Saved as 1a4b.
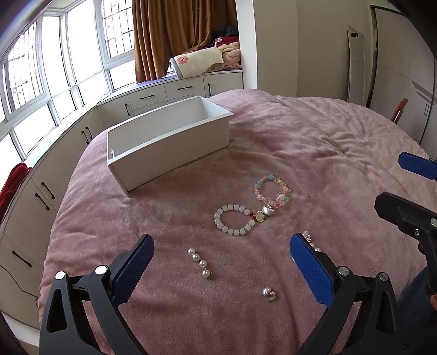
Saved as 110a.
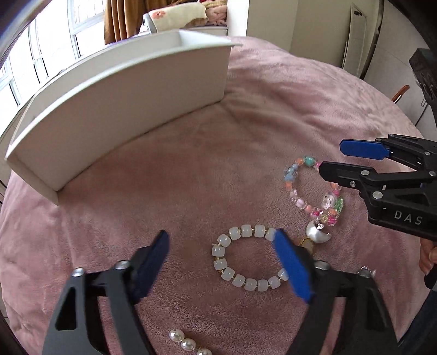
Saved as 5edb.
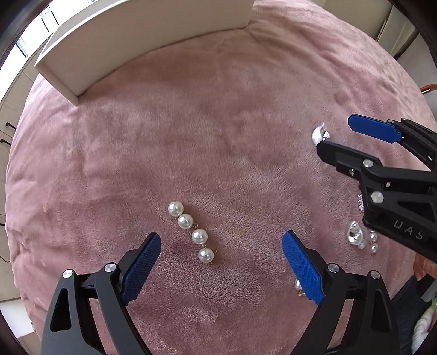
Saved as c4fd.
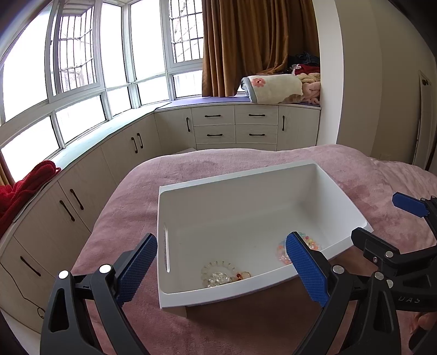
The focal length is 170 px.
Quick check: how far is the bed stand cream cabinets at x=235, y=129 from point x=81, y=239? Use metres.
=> 1.333 m
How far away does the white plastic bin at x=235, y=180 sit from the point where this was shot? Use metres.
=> 0.268 m
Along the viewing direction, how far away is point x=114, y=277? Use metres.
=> 0.060 m
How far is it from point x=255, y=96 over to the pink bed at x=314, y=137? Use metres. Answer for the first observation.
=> 0.291 m
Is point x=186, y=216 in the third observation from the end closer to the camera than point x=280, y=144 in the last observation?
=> Yes
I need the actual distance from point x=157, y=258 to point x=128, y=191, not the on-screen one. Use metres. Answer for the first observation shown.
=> 0.183 m
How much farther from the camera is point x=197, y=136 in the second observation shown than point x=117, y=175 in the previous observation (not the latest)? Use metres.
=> 0.060 m
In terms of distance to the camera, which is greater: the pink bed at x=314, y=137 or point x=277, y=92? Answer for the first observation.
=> Point x=277, y=92
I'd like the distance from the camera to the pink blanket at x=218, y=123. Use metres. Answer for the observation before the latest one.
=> 0.135 m
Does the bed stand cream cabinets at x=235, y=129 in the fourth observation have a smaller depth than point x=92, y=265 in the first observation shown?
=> No
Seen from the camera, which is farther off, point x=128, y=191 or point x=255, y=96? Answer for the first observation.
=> Point x=255, y=96
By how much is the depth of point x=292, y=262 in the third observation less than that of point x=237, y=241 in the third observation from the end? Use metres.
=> 0.035 m
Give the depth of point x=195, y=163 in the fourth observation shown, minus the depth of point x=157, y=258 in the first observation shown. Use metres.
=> 0.215 m
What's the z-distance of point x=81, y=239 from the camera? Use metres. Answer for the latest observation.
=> 0.616 m
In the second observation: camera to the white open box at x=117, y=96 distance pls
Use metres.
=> 0.121 m
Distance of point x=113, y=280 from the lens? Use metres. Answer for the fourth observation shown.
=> 0.059 m
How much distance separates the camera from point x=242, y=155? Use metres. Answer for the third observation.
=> 0.132 m
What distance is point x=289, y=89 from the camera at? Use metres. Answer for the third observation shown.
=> 0.144 m
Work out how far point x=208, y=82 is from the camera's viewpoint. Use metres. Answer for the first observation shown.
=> 1.301 m
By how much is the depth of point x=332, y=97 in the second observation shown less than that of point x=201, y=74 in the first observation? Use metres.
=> 1.046 m
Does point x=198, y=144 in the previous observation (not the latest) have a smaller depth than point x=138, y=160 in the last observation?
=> Yes
